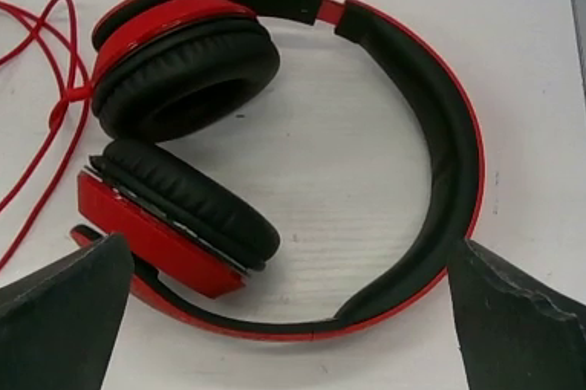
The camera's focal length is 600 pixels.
<question>Along the viewing direction, how far away is the ear cup at pixel (193, 201)?</question>
<answer>approx. 9.2 in</answer>
<question>The ear cup at pixel (193, 201) — how wide is it in reality?</question>
<answer>approx. 0.9 in</answer>
<question>What's the end-to-end length of the ear cup at pixel (193, 201)?</question>
<answer>approx. 3.2 in</answer>
